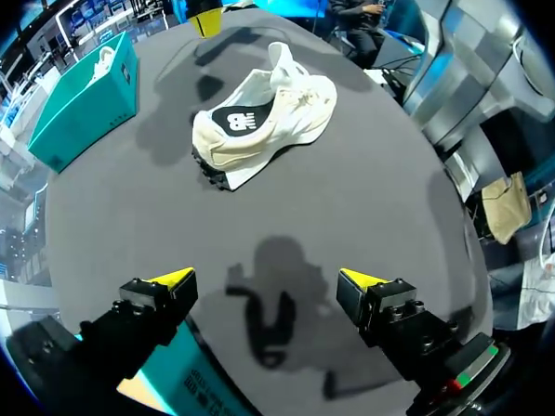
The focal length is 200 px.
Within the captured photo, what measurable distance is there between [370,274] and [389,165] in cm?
20.6

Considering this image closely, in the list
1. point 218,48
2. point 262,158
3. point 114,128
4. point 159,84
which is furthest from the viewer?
point 218,48

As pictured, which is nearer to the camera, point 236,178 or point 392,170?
point 236,178

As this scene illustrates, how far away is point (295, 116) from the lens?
0.843 ft

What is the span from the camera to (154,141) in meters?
0.31

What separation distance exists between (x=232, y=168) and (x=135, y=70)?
52.0 cm

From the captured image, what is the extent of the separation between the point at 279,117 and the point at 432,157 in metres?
0.39

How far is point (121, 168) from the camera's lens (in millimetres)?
285

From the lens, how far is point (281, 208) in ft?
0.94

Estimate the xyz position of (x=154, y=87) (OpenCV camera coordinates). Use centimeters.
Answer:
(-31.0, -30.1, 35.5)

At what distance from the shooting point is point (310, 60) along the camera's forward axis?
416mm

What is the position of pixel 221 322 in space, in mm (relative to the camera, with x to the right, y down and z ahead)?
(-76, 159, 230)

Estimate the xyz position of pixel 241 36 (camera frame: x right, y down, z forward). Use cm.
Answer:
(-11.8, -55.7, 45.1)

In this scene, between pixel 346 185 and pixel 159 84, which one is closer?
pixel 346 185

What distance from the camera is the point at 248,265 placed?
0.26 m

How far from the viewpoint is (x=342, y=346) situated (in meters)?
0.23

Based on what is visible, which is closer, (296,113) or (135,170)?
(296,113)

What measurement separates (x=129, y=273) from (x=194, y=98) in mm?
358

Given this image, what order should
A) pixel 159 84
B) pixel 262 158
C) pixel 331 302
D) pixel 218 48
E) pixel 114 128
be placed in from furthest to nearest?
pixel 218 48
pixel 159 84
pixel 114 128
pixel 262 158
pixel 331 302

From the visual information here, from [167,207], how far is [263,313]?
0.21 meters

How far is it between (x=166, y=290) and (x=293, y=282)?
213 mm

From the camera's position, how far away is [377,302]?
6.5 cm

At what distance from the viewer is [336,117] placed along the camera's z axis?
13.82 inches
